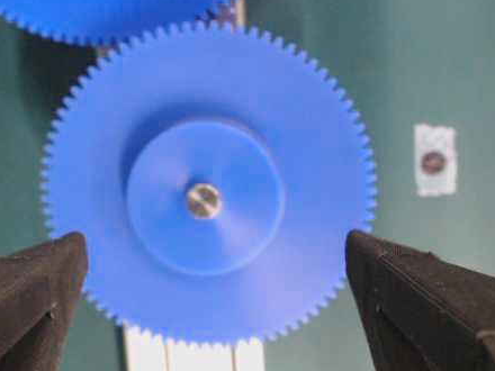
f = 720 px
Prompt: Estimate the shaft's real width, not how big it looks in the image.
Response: To grasp the shaft, the gripper must open about 0.012 m.

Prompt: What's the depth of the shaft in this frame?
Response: In camera coordinates, the shaft has a depth of 0.246 m.

